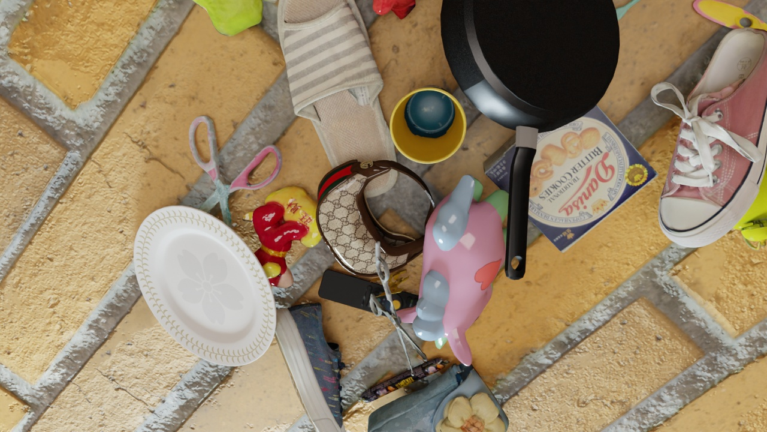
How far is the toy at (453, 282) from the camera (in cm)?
65.0
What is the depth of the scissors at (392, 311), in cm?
67.0
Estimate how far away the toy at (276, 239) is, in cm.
72.0
